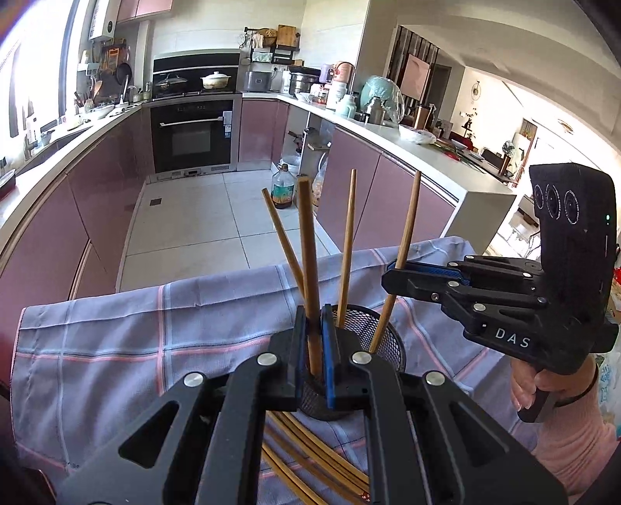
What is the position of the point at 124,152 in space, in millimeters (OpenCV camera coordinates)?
(-1280, -668, 1145)

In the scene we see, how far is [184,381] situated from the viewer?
0.206 feet

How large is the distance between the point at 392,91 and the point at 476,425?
1727 mm

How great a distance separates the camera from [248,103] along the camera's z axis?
5.799 ft

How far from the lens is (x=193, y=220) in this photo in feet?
5.076

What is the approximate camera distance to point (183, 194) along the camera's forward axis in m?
1.768

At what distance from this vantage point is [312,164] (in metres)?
1.680

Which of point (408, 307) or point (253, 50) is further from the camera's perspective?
point (253, 50)

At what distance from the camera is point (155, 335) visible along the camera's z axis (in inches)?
9.00

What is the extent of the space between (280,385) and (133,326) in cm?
26.2

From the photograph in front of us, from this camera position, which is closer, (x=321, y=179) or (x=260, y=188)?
(x=321, y=179)

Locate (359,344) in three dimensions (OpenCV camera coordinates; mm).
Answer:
(20, 39, 94)

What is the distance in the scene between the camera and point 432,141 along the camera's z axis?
3.001ft

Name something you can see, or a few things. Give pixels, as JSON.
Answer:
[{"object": "cloth", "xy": [116, 350]}, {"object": "mesh cup", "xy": [383, 342]}]

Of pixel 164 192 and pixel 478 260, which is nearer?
pixel 478 260

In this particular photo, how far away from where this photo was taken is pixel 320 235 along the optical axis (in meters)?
1.562

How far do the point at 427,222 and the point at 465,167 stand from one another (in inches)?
16.56

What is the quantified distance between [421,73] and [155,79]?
11.788 ft
